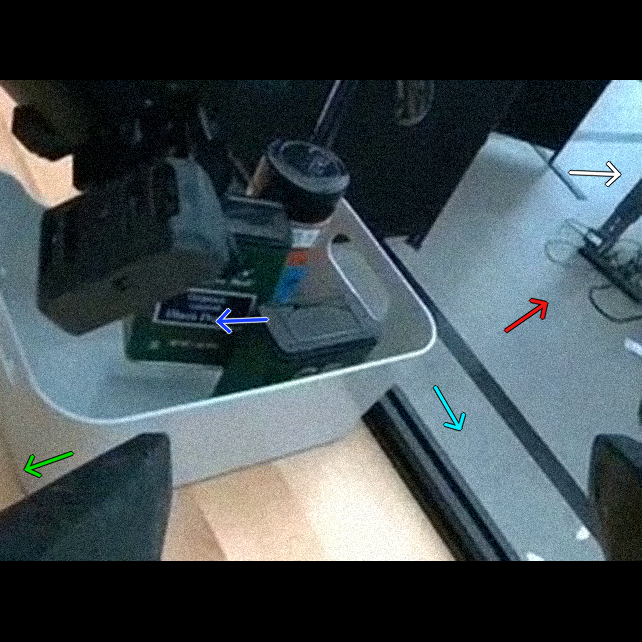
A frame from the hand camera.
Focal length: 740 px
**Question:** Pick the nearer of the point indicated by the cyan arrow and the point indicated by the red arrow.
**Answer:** point indicated by the cyan arrow

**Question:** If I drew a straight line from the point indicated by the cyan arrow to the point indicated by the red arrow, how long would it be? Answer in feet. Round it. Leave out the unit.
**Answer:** 2

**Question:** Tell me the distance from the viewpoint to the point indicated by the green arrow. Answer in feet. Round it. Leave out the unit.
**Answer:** 1

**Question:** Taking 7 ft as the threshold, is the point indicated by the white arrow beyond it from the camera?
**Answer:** Yes.

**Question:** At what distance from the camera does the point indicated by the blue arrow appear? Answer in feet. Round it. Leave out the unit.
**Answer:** 1

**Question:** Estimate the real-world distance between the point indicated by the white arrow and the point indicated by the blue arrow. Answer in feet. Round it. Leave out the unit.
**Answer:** 10

